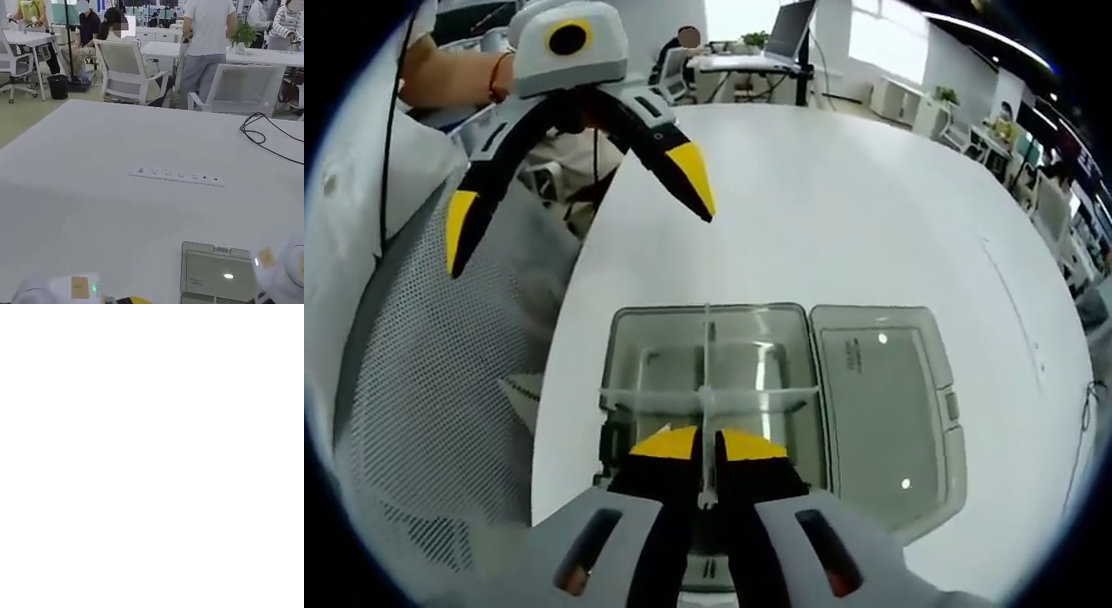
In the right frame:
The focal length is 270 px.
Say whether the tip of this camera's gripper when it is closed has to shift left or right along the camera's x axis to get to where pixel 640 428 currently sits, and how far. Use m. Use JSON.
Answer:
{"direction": "left", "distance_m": 0.050}

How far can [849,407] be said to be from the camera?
0.137 meters

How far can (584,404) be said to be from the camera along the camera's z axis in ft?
0.573

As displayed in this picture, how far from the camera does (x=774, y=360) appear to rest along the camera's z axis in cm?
18.3

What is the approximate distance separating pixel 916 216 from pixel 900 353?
0.247 meters

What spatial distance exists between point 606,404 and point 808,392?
0.343 ft

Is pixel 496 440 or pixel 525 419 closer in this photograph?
pixel 496 440

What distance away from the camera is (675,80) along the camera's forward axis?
1.725 m

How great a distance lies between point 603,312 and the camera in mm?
217

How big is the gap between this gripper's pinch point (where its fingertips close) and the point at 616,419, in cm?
5.8

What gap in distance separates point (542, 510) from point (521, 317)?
16.7 centimetres

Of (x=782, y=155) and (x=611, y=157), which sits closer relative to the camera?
(x=782, y=155)

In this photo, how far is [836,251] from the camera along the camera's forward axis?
23.8 centimetres

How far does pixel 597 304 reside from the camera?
221 millimetres

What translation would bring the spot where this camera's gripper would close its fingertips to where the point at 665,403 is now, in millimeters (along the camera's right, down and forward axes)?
(-29, -9, 18)

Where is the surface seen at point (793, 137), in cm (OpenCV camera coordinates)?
(15.3, -30.8, 39.0)

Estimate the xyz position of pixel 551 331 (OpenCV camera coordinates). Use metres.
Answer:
(-0.152, 0.022, 0.227)

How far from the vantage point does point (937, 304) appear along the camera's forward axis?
0.198m

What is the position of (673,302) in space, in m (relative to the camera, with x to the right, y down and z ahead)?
(-0.029, -0.006, 0.217)

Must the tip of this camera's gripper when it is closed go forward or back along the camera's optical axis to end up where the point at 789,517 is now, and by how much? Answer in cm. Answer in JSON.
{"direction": "back", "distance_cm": 7.7}

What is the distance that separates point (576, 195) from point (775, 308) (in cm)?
111.2

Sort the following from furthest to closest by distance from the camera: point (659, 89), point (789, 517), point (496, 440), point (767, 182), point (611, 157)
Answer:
point (659, 89)
point (611, 157)
point (767, 182)
point (496, 440)
point (789, 517)

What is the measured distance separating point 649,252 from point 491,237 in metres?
0.156

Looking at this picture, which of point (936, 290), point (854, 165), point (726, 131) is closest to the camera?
point (936, 290)

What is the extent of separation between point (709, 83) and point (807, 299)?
10.077 ft

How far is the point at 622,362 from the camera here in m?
0.156

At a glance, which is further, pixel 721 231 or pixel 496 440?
pixel 721 231
